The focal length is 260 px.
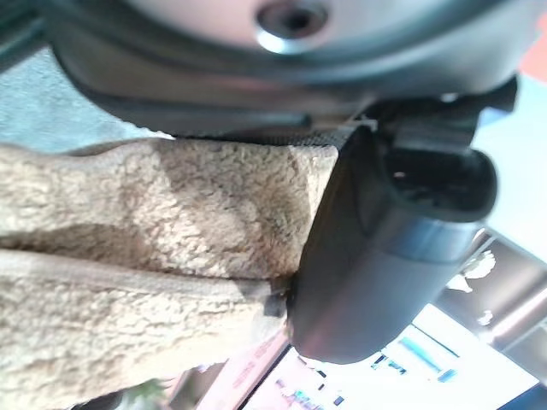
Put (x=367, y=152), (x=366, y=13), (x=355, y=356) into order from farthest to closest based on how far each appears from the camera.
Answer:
(x=355, y=356), (x=367, y=152), (x=366, y=13)

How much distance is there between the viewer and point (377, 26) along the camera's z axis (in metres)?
0.042

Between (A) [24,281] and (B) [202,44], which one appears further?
(A) [24,281]

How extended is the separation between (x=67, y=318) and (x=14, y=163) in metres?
0.047

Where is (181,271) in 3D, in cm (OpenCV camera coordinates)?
(-2.9, 1.5, 7.1)

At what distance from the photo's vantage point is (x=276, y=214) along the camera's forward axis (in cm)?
8.0

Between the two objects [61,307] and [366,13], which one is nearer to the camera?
[366,13]

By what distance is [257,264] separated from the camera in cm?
7.7

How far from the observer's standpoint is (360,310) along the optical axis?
7.5 cm

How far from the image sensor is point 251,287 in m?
0.077

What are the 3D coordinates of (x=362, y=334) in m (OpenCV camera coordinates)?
(0.023, 0.036, 0.079)

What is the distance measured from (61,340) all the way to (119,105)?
6.7 centimetres

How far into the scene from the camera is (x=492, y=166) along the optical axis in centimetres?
6.2

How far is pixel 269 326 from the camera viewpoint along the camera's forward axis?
0.266 feet

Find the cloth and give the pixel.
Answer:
[129, 255]

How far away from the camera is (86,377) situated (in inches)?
2.90

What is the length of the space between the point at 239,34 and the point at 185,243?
0.052 m

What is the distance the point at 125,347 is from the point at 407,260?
0.257 feet
